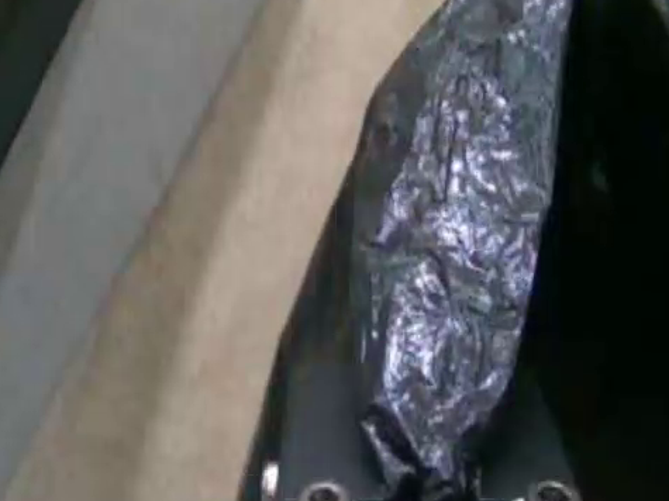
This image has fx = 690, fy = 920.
Looking through the camera, point (x=349, y=7) is about 70.7 centimeters away.
Between point (x=157, y=310) and point (x=527, y=123), the distance is 50.7 centimeters.
From the lens, point (x=527, y=123) is about 11.0 centimeters away.
As for point (x=75, y=341) and point (x=321, y=375), the farther away is point (x=75, y=341).
From the camera's viewpoint, the closer of point (x=157, y=310) and point (x=465, y=476) is point (x=465, y=476).
